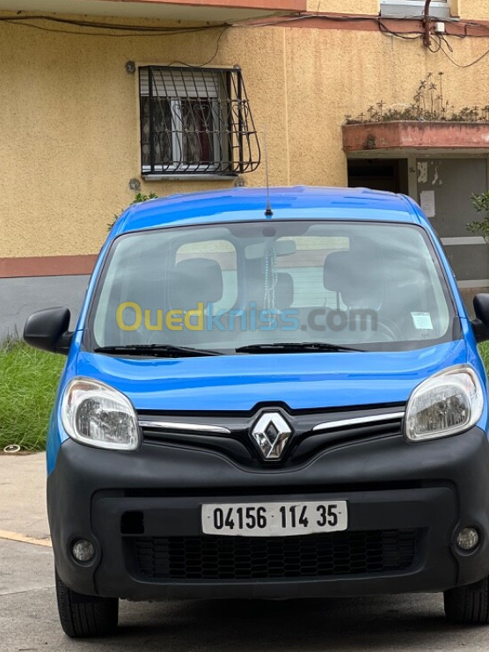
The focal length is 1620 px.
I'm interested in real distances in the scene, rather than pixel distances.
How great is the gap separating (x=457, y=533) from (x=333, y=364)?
0.78m

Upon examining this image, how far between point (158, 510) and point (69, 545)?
0.40 m

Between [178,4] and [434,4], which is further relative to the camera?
[434,4]

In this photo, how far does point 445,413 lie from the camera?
586 centimetres

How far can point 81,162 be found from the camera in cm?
1810

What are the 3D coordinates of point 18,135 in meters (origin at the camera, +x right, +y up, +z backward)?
(-2.47, 2.08, -17.70)

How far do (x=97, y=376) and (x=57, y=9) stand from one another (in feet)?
39.6

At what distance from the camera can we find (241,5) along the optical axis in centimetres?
1770

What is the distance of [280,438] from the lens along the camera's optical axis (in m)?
5.68

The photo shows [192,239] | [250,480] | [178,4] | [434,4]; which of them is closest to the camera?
[250,480]

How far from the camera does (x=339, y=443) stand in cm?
571

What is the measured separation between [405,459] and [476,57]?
1638 cm

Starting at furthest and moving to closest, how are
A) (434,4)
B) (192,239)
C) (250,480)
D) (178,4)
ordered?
1. (434,4)
2. (178,4)
3. (192,239)
4. (250,480)

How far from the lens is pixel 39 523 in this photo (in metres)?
9.24

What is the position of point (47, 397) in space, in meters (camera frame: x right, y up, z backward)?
(-1.61, -0.58, -13.22)

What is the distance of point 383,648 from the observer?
5.94m

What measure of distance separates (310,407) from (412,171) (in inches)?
624

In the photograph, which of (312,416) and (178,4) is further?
(178,4)

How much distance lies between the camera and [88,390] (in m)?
5.99

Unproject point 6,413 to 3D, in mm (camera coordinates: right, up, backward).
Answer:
(-1865, -690, -12687)

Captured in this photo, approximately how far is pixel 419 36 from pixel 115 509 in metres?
16.0

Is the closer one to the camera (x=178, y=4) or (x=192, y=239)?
(x=192, y=239)

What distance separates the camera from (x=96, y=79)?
18.3 meters
